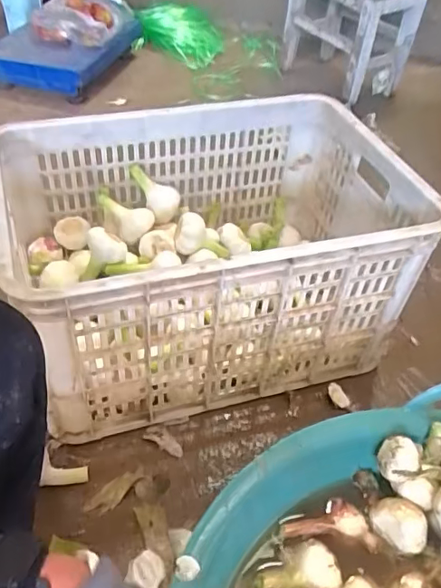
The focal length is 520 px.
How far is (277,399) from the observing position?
0.78 m

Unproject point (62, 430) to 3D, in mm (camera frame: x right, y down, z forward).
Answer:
(-211, 183, 684)

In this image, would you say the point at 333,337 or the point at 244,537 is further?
the point at 333,337

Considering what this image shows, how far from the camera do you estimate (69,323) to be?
53.2 cm

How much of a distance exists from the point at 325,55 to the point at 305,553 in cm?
155.6

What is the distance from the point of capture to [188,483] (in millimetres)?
676

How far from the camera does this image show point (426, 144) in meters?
1.48

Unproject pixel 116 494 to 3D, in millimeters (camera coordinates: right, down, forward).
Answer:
(-131, 253, 648)

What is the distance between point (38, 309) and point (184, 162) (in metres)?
0.42

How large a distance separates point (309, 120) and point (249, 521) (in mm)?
625

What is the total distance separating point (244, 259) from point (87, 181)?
0.37 metres

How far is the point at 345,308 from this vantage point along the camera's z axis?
2.287 ft

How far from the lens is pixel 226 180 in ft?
2.95

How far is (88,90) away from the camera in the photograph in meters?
1.38

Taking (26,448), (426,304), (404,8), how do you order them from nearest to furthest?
(26,448) → (426,304) → (404,8)

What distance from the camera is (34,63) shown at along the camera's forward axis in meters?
1.33

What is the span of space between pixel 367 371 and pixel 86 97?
1033 mm

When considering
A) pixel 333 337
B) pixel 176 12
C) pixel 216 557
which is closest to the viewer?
pixel 216 557

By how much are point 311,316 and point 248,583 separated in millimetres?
325

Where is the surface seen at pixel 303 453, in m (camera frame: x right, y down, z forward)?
(0.086, 0.165, 0.536)

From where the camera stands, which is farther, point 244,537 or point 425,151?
point 425,151

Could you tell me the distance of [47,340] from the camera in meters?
0.55

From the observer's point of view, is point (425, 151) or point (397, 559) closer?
point (397, 559)
